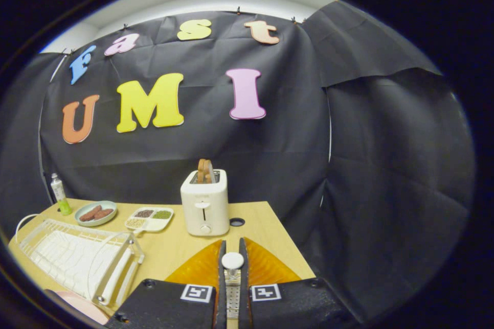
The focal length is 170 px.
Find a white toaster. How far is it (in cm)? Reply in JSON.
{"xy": [205, 202], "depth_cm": 38.8}
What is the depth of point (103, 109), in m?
0.569
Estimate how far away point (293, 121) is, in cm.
70.8
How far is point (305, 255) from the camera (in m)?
0.882
